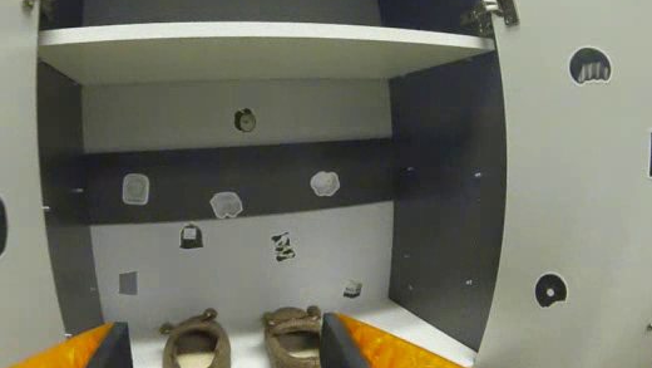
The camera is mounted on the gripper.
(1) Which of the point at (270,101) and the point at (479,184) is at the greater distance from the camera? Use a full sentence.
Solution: Between the point at (270,101) and the point at (479,184), the greater distance from the camera belongs to the point at (270,101).
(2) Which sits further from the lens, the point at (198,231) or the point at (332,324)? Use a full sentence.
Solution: Comparing the point at (198,231) and the point at (332,324), the more distant object is the point at (198,231).
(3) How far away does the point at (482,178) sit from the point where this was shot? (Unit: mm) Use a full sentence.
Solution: The photo places the point at (482,178) at a depth of 509 mm.
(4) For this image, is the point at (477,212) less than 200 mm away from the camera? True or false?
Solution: false
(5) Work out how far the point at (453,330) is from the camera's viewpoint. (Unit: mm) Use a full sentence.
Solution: The z-distance from the camera to the point at (453,330) is 561 mm.
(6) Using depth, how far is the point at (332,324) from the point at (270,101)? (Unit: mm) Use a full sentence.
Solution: The real-world distance between the point at (332,324) and the point at (270,101) is approximately 514 mm.
